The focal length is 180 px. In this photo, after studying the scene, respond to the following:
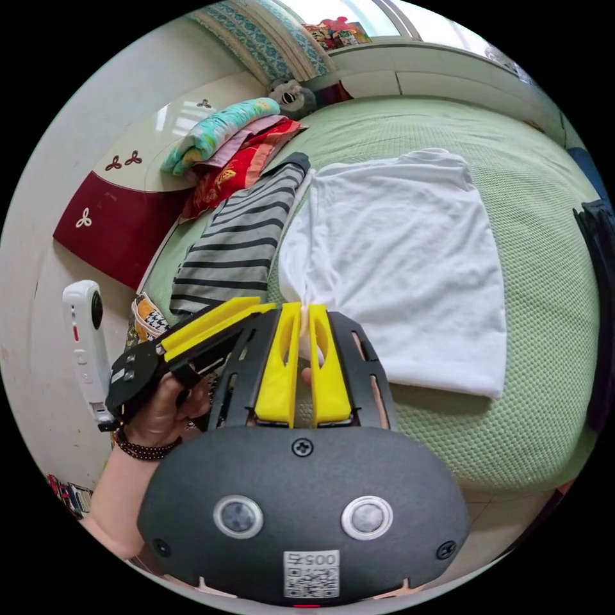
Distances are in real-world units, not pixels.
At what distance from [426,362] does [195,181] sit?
952 millimetres

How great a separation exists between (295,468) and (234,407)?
0.033 metres

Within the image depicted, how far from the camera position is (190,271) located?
0.301 meters

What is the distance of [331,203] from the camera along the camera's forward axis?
241 mm

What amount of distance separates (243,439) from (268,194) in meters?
0.338

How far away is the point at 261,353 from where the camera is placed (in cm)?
8.2

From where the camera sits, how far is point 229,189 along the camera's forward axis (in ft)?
1.514

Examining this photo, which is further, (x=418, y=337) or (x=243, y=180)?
(x=243, y=180)

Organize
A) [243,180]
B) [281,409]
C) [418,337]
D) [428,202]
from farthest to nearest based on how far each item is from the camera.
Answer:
[243,180] > [428,202] > [418,337] > [281,409]

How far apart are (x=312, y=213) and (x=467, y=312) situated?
23.4cm

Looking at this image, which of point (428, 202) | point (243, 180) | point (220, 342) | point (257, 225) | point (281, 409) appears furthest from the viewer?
point (243, 180)

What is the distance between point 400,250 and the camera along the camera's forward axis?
7.29 inches

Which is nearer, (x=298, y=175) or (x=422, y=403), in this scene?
(x=422, y=403)

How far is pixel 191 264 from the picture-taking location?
0.981 feet

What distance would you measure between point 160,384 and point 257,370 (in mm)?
118

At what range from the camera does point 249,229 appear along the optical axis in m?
0.273

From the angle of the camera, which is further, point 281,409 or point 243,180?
point 243,180

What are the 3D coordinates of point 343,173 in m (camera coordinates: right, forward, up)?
(0.057, 0.245, 0.232)

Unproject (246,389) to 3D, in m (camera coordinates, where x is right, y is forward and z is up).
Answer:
(-0.025, 0.067, -0.031)

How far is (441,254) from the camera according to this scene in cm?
16.3

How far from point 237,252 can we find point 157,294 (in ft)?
1.437

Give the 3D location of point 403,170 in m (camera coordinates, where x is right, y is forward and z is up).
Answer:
(0.146, 0.203, 0.219)

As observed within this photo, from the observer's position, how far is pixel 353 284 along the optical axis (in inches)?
7.69
